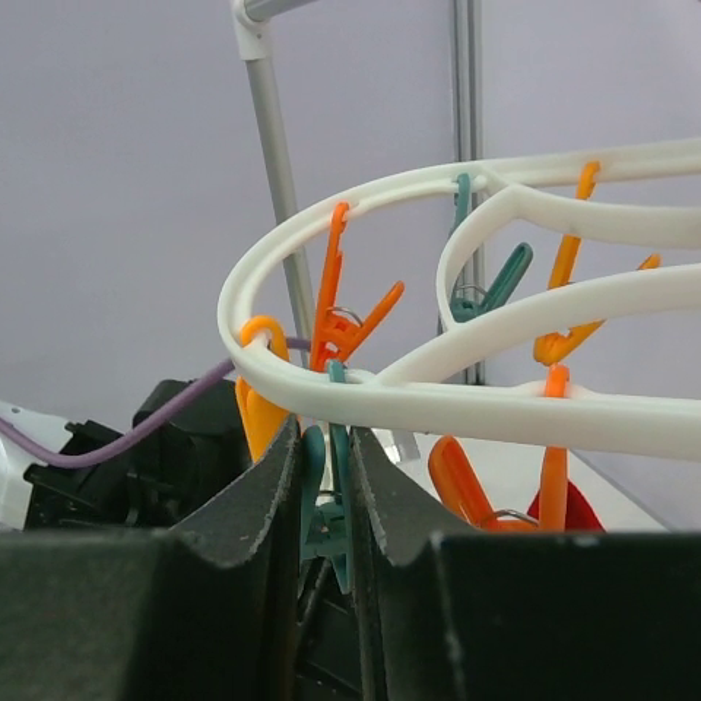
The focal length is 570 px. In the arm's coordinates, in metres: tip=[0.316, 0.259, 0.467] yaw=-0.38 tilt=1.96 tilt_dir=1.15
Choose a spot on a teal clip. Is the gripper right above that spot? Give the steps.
Teal clip: at (332, 530)
Going straight down, the gripper lands at: (326, 431)
Error right in the picture ≈ 0.000 m
Error up in the picture ≈ -0.015 m
Picture right, in the arm's axes = (cos(yaw), sin(yaw)) = (cos(-0.38), sin(-0.38)) = (0.929, -0.371)
Picture up, in the arm's axes = (-sin(yaw), cos(yaw)) = (0.371, 0.929)
Move = error right × picture right + error up × picture up = 0.000 × (0.929, -0.371) + (-0.015) × (0.371, 0.929) = (-0.006, -0.014) m
Target = tip + move = (0.316, 0.259) + (-0.006, -0.014) = (0.310, 0.245) m
Length of the move = √((-0.006)² + (-0.014)²) = 0.015 m
Lined up (within 0.02 m)? 0.015 < 0.02, so yes
